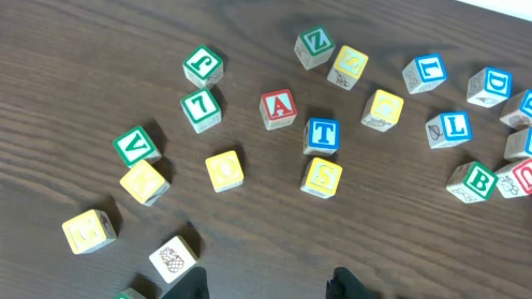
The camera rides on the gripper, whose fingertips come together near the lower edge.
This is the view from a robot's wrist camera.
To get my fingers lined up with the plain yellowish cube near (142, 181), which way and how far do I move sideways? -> Seen from the wrist camera, the plain yellowish cube near (142, 181) is offset from the fingertips by 11.2 centimeters left.
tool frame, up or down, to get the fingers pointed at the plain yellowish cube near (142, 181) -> For pointing at the plain yellowish cube near (142, 181), the required vertical shift in gripper coordinates is down.
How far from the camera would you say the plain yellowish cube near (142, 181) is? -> Looking through the camera, the plain yellowish cube near (142, 181) is about 31.7 centimeters away.
